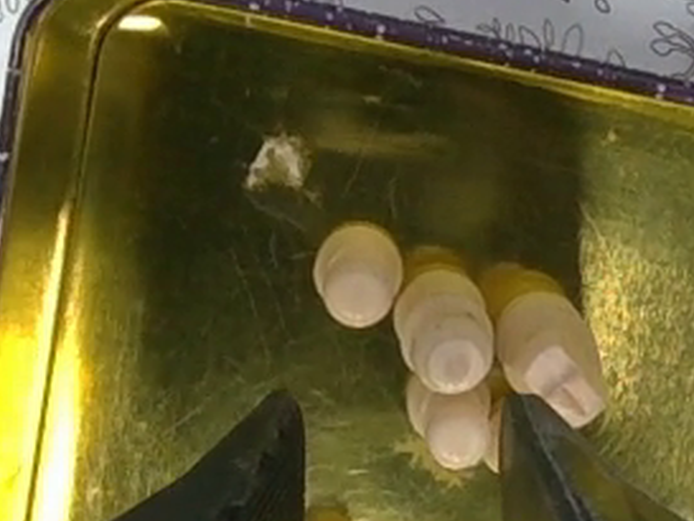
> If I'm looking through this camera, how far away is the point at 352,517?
Roughly 217 millimeters from the viewpoint.
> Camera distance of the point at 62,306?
210 millimeters.
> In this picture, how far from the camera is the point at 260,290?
The point at 260,290 sits about 210 millimeters away.
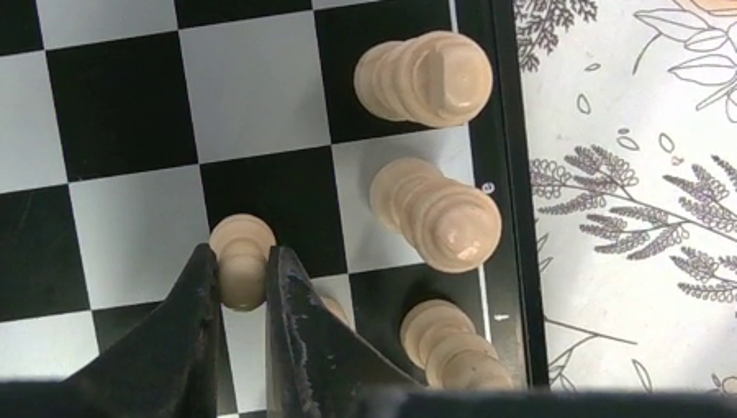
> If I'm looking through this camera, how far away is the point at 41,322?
Roughly 163 millimeters from the viewpoint.
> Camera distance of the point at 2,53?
151 millimeters.
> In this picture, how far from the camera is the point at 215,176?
The point at 215,176 sits about 165 millimeters away.
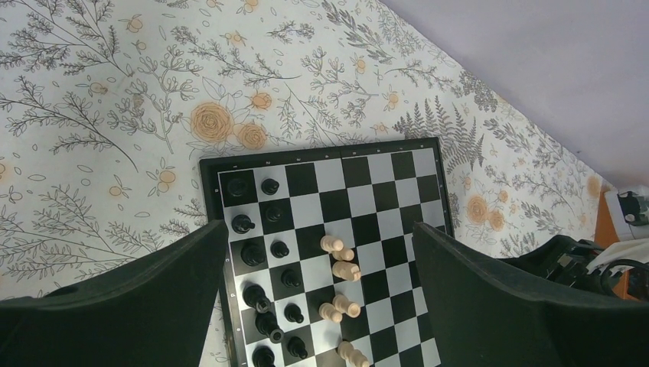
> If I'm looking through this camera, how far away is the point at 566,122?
Roughly 500 millimeters from the viewpoint.
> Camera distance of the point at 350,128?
378 millimeters.
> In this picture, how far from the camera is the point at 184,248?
The point at 184,248 sits about 106 millimeters away.
